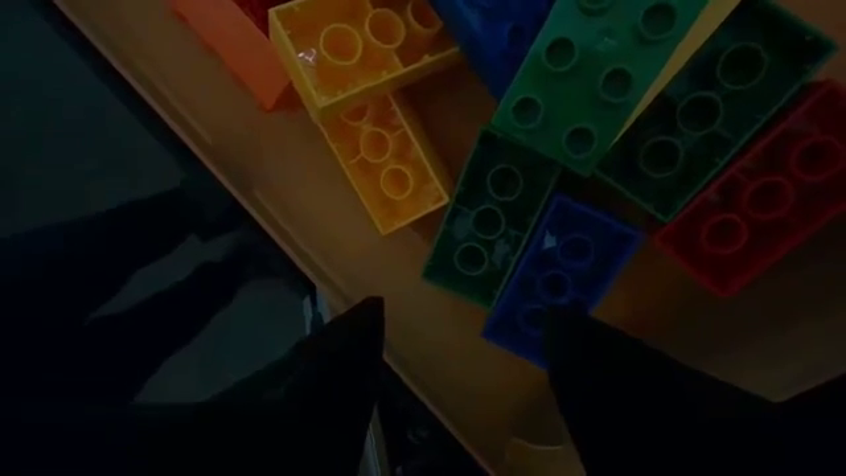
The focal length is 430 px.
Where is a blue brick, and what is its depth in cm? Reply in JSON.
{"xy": [583, 245], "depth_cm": 15.2}
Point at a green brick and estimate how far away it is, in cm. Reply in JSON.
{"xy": [509, 176], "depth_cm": 15.4}
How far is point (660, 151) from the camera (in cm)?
13.9
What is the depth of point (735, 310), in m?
0.147
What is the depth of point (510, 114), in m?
0.117
